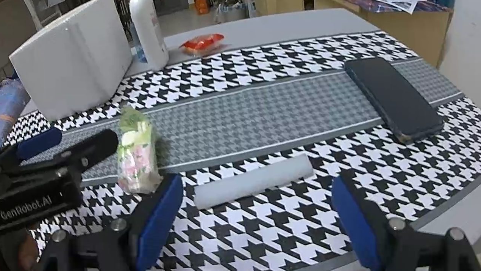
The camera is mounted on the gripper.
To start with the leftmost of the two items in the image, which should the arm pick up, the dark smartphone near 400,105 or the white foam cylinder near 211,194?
The white foam cylinder.
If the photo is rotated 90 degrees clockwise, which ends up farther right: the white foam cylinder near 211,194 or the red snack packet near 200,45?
The red snack packet.
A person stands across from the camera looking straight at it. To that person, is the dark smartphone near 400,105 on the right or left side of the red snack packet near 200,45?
Left.
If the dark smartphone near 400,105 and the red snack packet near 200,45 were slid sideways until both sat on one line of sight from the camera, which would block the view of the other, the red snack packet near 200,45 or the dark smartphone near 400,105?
The dark smartphone.
